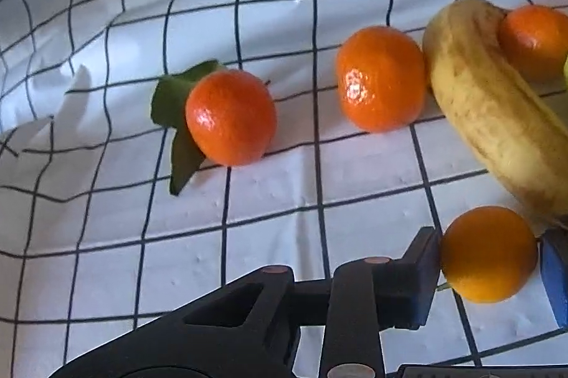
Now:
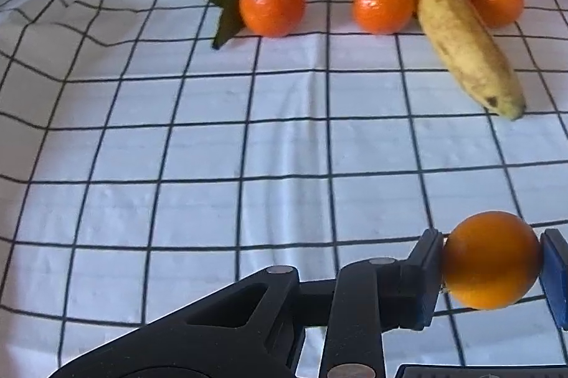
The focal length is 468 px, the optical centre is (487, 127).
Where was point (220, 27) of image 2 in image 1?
[174, 163]
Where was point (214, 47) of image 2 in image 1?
[173, 192]
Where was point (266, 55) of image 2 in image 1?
[238, 194]
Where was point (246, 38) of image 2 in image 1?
[213, 169]
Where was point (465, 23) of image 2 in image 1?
[504, 104]
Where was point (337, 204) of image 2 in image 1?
out of view
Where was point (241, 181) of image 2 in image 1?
out of view
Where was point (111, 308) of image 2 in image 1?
out of view
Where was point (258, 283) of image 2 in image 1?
on the gripper
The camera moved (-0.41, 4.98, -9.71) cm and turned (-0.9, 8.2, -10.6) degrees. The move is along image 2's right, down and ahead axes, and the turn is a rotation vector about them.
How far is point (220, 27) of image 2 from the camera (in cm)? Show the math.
Same point in image 1: (174, 163)
Lens distortion: too large to triangulate
Estimated depth ≈ 26.4 cm
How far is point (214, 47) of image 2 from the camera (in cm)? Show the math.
Same point in image 1: (173, 192)
Lens distortion: too large to triangulate
Estimated depth ≈ 26.1 cm
